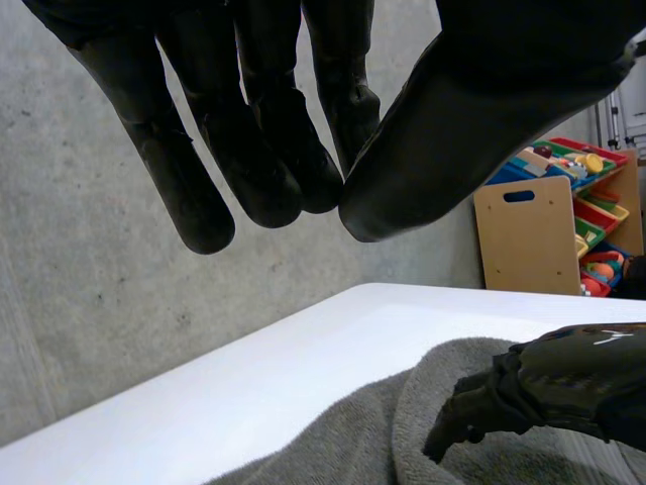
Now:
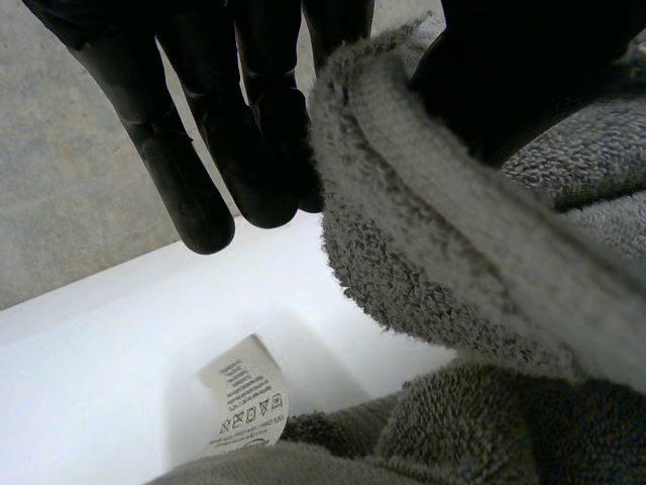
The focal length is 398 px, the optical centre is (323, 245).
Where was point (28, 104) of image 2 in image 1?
out of view
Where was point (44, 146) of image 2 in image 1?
out of view
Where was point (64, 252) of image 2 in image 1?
out of view
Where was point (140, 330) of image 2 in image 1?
out of view
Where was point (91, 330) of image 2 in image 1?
out of view
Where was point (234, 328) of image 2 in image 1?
out of view
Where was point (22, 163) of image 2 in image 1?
out of view
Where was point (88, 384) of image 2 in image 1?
out of view
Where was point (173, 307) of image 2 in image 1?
out of view
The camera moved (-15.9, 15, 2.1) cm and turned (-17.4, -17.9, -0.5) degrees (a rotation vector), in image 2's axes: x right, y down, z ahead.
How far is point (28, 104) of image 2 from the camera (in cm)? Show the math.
Match in image 1: out of view, so can't triangulate
Depth ≈ 49.4 cm
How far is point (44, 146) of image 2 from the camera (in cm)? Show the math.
Match in image 1: out of view, so can't triangulate
Depth ≈ 51.1 cm
